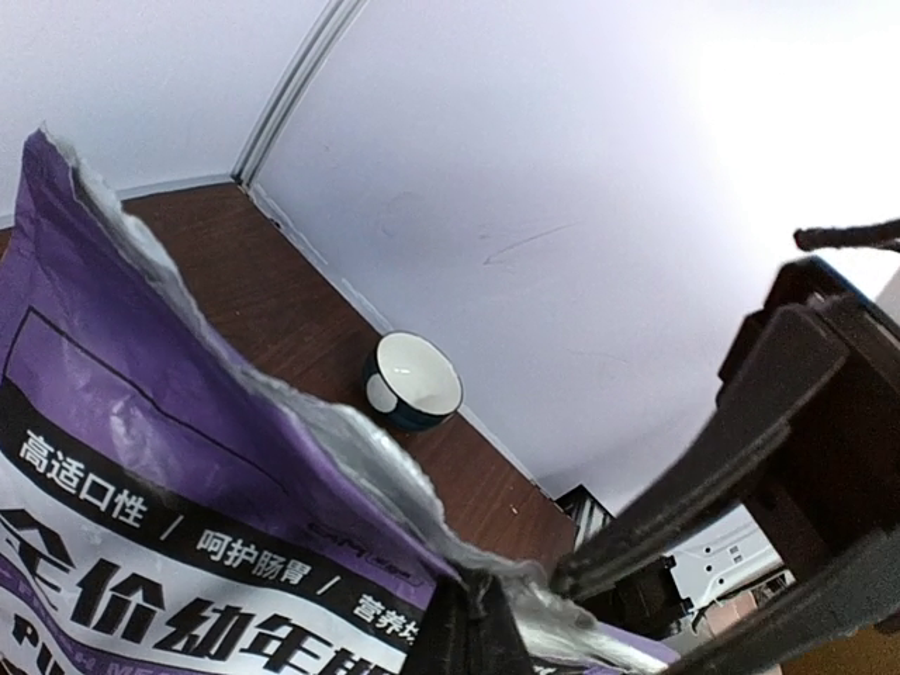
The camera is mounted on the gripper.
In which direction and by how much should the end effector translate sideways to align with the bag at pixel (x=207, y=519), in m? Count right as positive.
-0.066
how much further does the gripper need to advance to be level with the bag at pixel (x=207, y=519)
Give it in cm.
1.3
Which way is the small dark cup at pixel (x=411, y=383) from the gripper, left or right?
left
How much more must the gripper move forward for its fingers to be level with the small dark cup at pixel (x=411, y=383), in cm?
39.2
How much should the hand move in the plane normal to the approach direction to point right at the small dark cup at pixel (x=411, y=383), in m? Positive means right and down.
(-0.061, 0.157)
